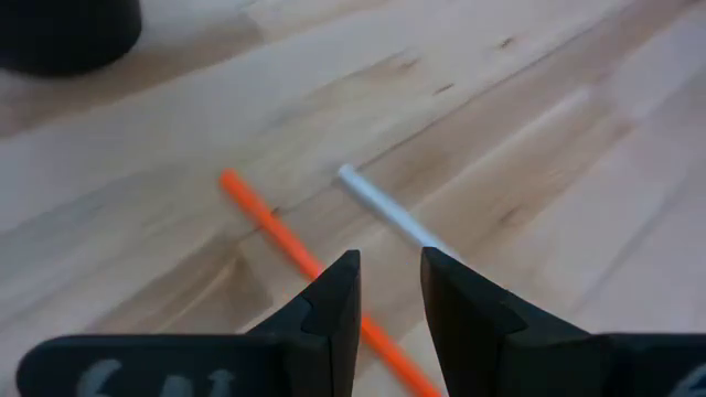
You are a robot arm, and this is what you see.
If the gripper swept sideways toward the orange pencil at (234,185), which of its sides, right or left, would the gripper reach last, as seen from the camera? Left
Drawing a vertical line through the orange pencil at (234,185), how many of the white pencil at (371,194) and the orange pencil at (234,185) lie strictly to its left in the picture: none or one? None
